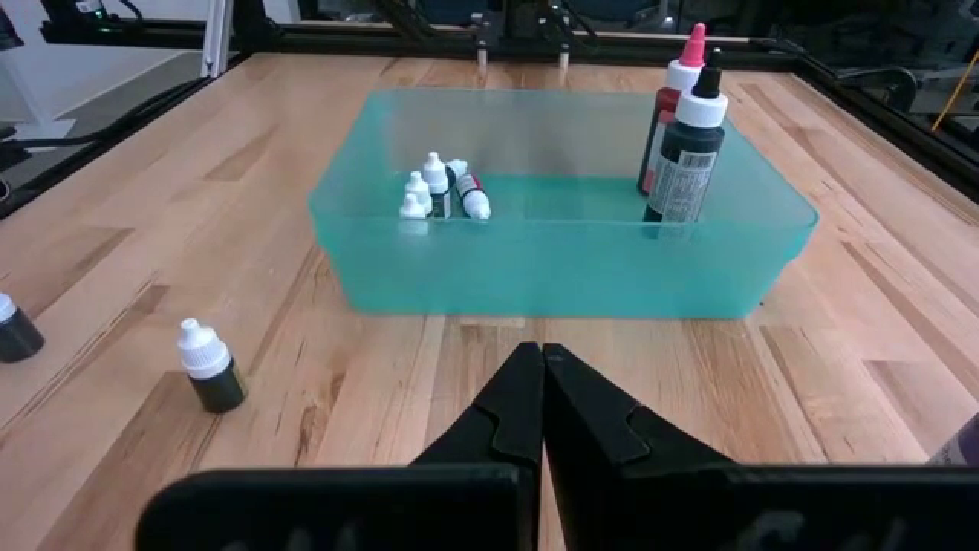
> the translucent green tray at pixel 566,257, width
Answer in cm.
24.9
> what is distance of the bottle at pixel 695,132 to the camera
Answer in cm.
28.8
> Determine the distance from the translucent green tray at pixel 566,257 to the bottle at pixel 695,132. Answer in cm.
11.7
